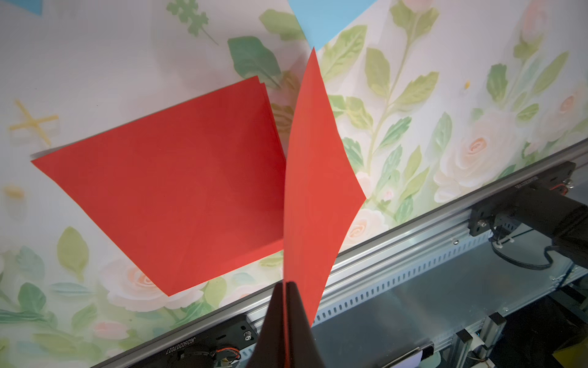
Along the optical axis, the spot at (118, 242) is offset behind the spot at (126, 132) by 1.6 inches.
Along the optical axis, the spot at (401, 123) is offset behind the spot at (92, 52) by 3.5 inches.
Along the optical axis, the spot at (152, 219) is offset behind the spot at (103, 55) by 2.4 inches.
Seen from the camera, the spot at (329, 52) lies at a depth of 7.3 inches.
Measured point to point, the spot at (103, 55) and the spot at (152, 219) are 5.4 inches apart.
